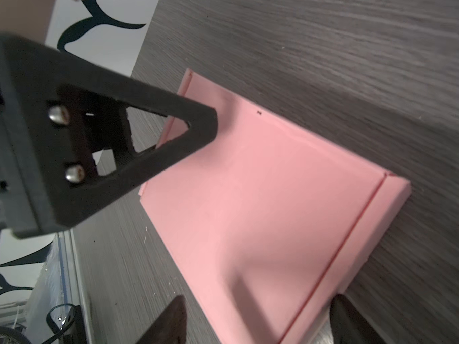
Operator: how much to nudge the hand left or right for the pink paper box @ <272, 212>
Robot: right: 0.007 m
Operator: How far in front of the tool tip does the pink paper box @ <272, 212> sit along the approach axis, ignoring sideways offset?
A. 0.036 m B. 0.024 m
Robot: B
